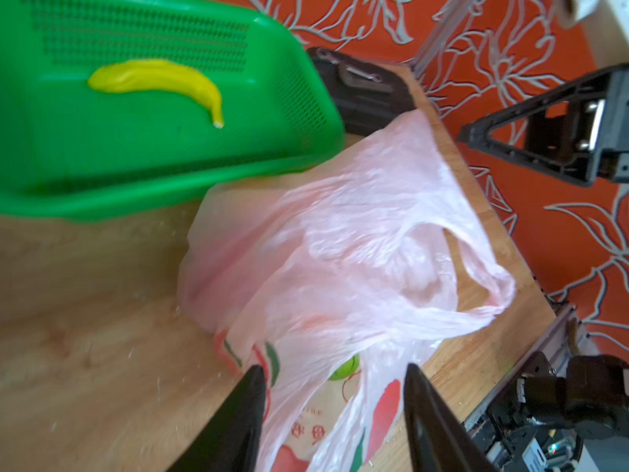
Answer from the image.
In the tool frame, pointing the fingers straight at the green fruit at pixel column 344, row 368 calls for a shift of 0.9cm right and 5.4cm down.
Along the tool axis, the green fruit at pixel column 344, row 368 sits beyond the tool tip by 4.5cm.
